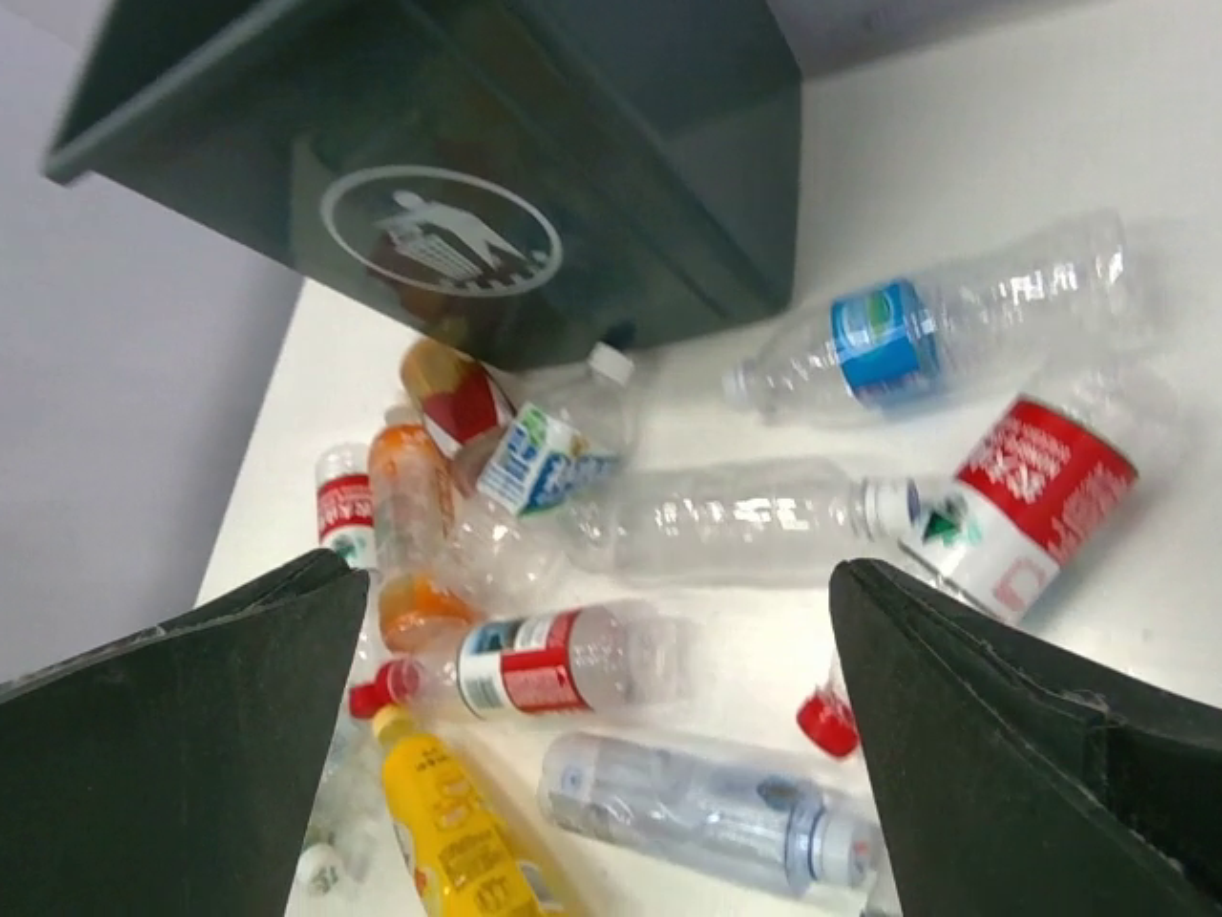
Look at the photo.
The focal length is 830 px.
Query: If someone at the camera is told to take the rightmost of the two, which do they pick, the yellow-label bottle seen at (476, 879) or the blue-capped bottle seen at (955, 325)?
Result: The blue-capped bottle
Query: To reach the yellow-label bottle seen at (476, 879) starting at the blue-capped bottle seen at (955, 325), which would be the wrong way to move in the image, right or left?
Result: Right
